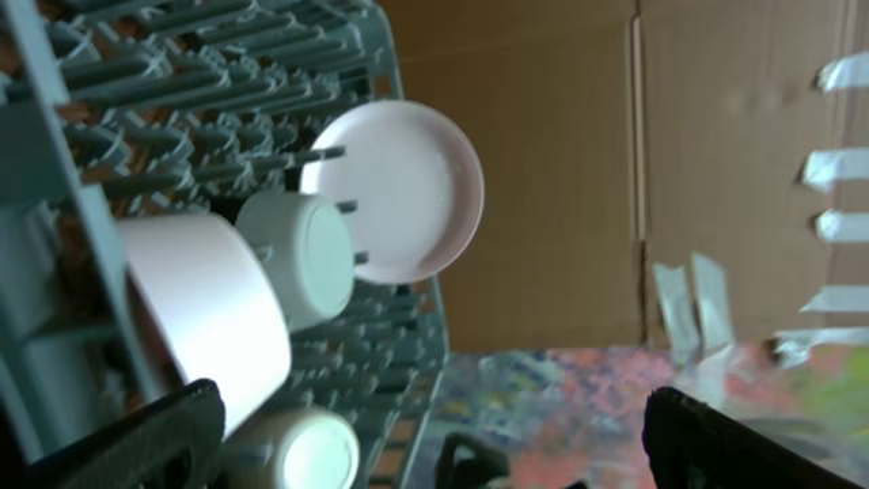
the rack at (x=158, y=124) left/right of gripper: Left
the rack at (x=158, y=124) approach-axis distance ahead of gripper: 23.1 centimetres
